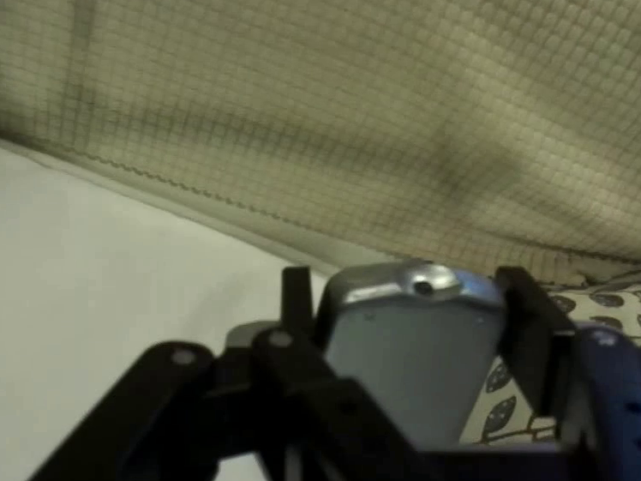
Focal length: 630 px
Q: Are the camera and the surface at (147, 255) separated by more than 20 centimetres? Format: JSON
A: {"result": true}
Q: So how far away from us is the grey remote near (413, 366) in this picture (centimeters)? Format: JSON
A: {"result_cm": 15.7}
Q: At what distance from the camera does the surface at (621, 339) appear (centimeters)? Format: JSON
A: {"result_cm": 13.0}
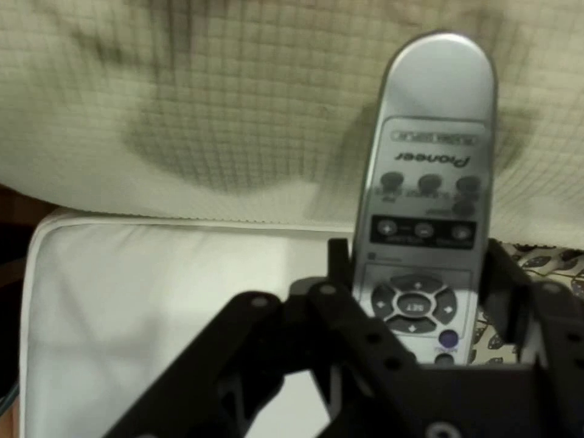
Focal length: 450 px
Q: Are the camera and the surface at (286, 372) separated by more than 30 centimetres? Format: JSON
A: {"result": false}
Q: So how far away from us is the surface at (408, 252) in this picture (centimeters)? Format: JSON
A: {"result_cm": 14.9}
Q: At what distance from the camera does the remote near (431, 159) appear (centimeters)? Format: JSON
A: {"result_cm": 14.2}
